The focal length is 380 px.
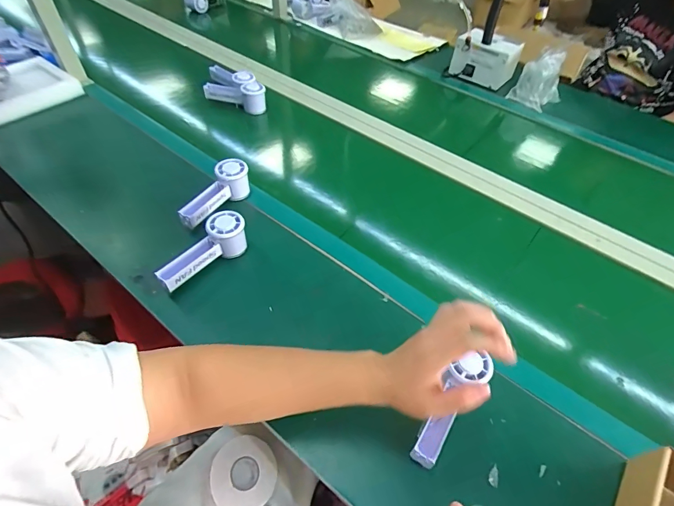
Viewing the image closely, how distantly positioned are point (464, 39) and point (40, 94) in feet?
3.65

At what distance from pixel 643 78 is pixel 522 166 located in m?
0.45

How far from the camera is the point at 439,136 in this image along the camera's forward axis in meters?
1.33

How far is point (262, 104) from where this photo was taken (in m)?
0.96

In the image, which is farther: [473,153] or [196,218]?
[473,153]

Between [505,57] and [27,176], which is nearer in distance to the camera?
[27,176]

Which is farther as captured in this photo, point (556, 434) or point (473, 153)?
point (473, 153)

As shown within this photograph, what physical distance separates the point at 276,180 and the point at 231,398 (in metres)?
1.15

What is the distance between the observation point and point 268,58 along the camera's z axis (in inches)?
69.01

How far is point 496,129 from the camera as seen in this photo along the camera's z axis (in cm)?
128.9

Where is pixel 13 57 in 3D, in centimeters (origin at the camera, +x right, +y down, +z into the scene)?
(-87.9, -53.5, 106.6)

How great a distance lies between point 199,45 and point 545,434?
1.35 m

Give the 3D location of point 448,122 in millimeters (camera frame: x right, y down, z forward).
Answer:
(383, -446, 1273)

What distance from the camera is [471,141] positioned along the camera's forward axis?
1.35m

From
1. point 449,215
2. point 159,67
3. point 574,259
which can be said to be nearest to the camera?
point 574,259

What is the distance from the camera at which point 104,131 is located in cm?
94.6

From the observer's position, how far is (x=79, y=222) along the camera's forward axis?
31.09 inches

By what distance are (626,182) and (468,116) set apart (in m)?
0.59

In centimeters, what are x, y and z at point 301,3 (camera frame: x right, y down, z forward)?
(-13.1, -96.3, 144.8)

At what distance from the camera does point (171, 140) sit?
100.1cm

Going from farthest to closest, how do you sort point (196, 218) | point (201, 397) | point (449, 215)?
point (449, 215) → point (196, 218) → point (201, 397)

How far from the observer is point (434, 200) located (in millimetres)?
871

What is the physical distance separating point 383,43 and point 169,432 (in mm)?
1357
